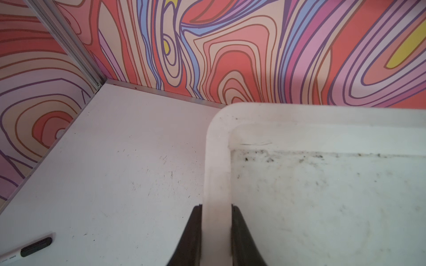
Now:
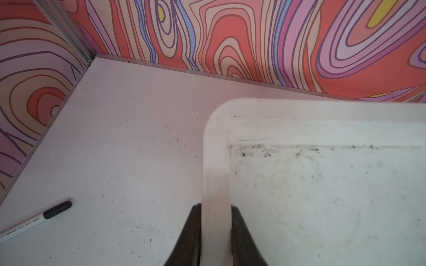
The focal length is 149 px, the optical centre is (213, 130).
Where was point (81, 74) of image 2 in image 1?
[90, 97]
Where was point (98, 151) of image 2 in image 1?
[90, 181]
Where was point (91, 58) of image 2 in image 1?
[101, 83]
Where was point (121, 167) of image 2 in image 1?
[110, 202]
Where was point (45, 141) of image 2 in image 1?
[42, 167]
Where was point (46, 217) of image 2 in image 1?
[22, 255]
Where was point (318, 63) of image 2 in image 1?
[330, 99]
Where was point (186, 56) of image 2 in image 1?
[191, 86]
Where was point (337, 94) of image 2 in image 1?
hidden
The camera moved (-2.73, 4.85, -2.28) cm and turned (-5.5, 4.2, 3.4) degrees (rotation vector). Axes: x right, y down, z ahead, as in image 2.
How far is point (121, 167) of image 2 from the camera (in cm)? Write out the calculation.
Same point in image 1: (110, 202)
Lens distortion: small, but non-square pixels can throw off triangulation
Depth by eye ≈ 33.6 cm
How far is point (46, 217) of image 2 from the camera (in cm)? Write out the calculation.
Same point in image 1: (22, 255)
Lens distortion: small, but non-square pixels can throw off triangulation
Depth by eye ≈ 27.9 cm
